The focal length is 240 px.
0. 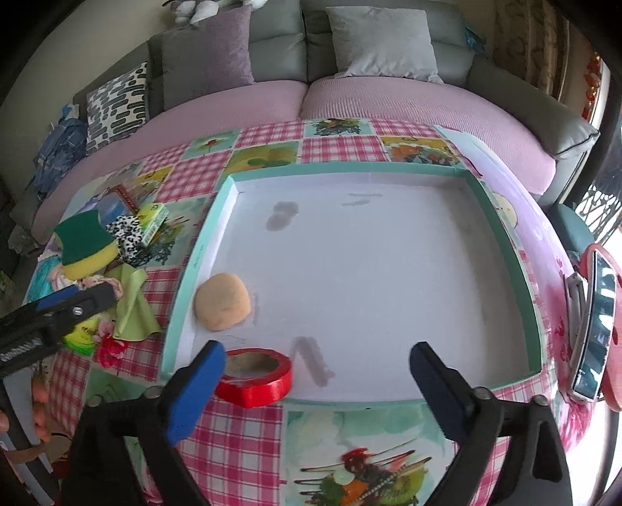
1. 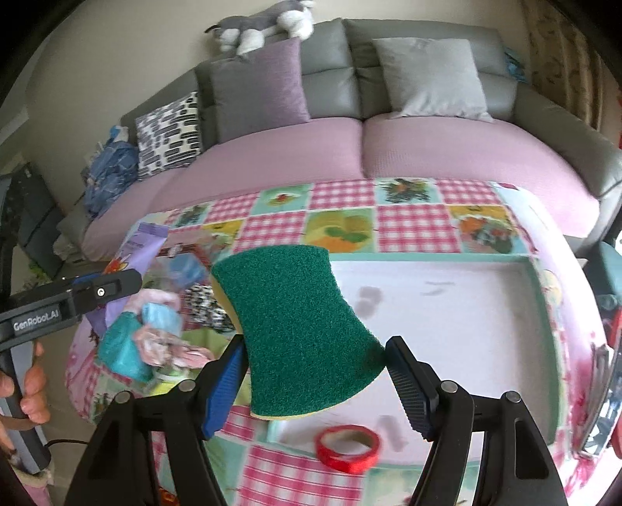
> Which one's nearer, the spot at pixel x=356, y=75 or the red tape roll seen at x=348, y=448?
red tape roll seen at x=348, y=448
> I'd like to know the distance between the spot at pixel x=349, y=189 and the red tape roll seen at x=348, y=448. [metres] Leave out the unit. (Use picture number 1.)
0.415
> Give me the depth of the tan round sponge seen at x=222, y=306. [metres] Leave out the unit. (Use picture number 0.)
0.183
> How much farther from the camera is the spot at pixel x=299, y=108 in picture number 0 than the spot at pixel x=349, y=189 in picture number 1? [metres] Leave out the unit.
0.115
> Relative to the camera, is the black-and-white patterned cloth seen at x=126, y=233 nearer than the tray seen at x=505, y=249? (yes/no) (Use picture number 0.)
No.
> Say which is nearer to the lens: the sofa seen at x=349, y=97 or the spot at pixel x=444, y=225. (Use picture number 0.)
spot at pixel x=444, y=225
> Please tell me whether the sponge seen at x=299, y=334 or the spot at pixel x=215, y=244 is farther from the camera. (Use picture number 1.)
spot at pixel x=215, y=244
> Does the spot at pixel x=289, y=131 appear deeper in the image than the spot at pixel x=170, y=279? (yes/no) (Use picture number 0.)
Yes.
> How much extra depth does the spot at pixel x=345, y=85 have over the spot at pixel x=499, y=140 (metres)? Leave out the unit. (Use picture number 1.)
0.282
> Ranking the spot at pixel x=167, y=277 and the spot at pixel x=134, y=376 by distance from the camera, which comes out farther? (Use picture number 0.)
spot at pixel x=167, y=277
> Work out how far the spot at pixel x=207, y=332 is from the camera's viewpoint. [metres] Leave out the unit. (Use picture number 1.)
0.294
